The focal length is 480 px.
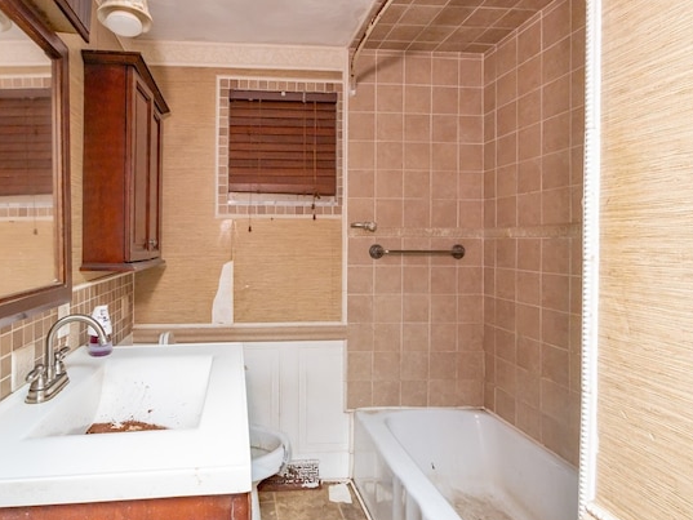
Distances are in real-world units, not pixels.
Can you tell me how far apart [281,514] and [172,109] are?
85.5 inches

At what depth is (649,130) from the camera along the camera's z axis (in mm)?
800

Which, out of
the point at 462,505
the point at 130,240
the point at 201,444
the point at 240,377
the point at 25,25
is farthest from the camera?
the point at 462,505

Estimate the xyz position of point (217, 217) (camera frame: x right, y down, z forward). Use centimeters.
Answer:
(-71, -24, 266)

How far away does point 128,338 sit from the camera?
2473mm

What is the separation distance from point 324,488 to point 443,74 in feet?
7.96

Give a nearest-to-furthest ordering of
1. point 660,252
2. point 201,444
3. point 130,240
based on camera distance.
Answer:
point 660,252 < point 201,444 < point 130,240

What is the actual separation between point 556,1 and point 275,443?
2.47 meters

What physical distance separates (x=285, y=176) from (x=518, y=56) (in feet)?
4.46

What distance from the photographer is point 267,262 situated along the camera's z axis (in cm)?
271

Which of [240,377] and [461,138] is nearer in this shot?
[240,377]

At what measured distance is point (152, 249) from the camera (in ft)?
7.32

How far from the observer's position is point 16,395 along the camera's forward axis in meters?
1.25

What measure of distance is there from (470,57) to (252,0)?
1.31 metres

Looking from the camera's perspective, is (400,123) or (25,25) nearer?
(25,25)

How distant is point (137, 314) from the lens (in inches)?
103

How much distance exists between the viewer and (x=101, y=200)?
1.75 metres

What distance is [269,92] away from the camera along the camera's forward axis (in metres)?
2.68

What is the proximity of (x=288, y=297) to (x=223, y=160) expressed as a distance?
839mm

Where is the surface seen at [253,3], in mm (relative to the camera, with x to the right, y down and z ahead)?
(-425, -1172, 2191)

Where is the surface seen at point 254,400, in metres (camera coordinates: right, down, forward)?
(-0.51, 0.78, 2.69)

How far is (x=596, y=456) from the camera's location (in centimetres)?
92

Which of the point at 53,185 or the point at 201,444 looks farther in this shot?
the point at 53,185
